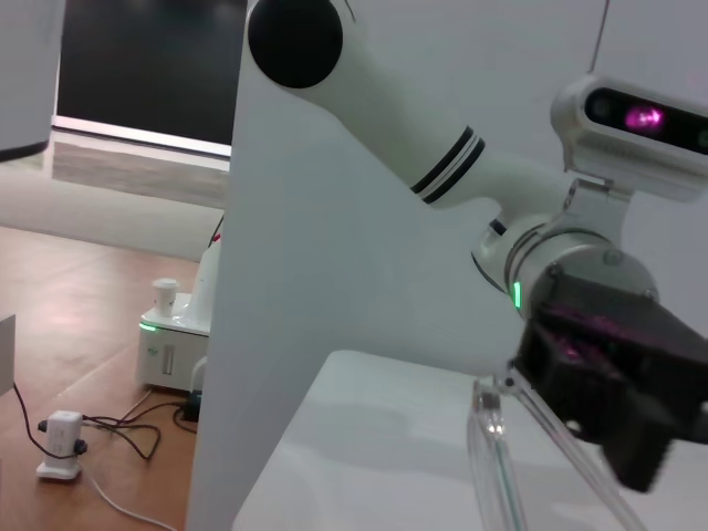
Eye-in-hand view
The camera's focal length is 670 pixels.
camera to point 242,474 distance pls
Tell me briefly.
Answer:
Estimated at 0.88 metres.
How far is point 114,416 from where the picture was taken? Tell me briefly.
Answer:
Around 1.81 metres.
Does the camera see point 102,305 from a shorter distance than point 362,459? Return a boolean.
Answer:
False
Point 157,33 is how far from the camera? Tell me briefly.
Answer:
5.21 metres.
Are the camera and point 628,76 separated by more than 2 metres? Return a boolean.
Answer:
False
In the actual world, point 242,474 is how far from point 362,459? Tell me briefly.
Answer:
roughly 0.37 metres
